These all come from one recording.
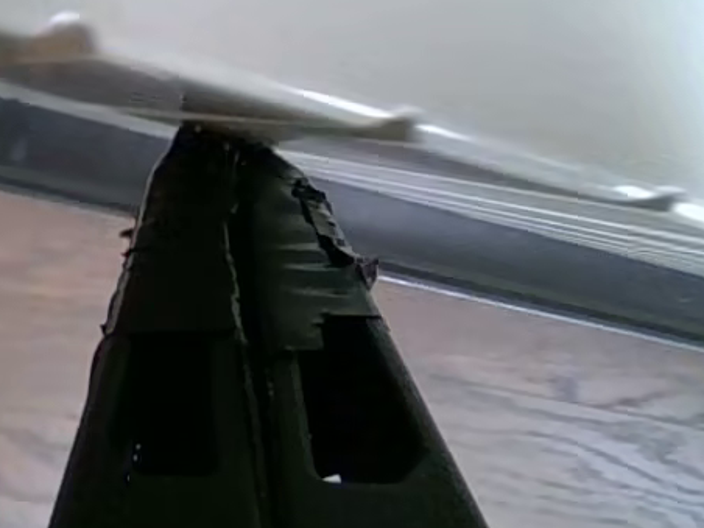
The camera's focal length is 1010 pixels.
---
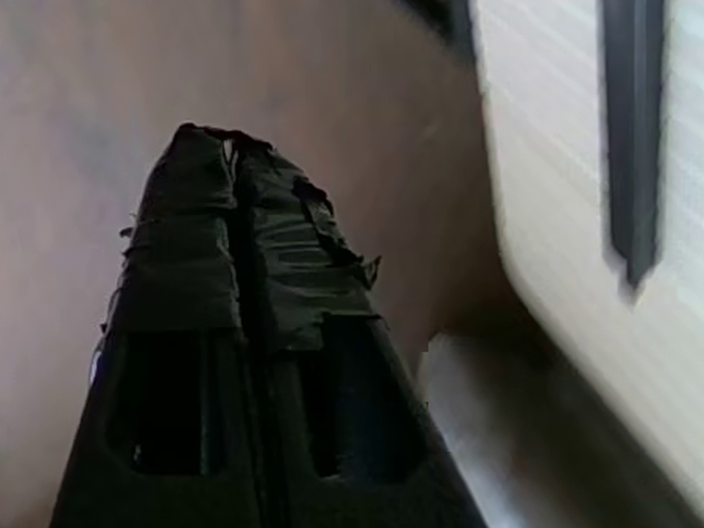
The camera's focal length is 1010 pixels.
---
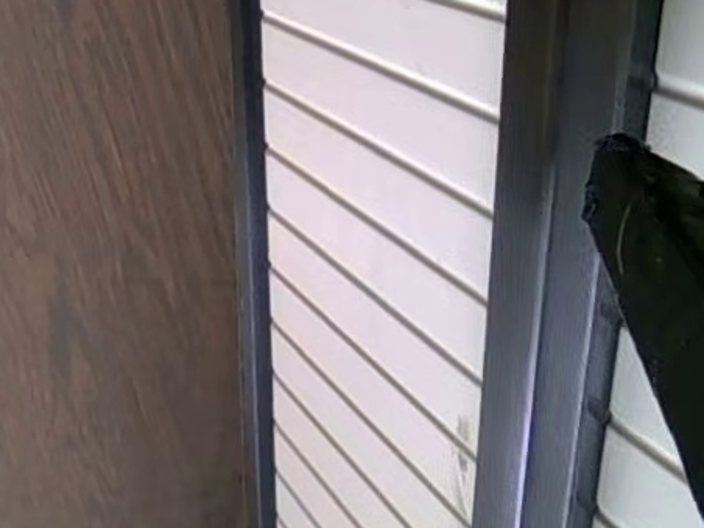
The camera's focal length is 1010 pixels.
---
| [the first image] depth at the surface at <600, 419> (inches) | 26 |
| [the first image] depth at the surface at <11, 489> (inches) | 19 |
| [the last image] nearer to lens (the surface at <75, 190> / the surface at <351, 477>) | surface at <351, 477> |
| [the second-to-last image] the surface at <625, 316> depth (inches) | 20 |
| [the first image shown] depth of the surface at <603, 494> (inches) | 26 |
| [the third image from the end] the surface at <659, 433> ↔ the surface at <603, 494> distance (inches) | 2 |
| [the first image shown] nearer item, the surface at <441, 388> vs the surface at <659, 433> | surface at <441, 388> |
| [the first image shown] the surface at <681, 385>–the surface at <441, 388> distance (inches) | 7 |
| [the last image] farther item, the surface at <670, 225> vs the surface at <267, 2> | surface at <267, 2> |
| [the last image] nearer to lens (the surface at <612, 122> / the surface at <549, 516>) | surface at <612, 122> |
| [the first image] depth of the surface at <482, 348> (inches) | 24 |
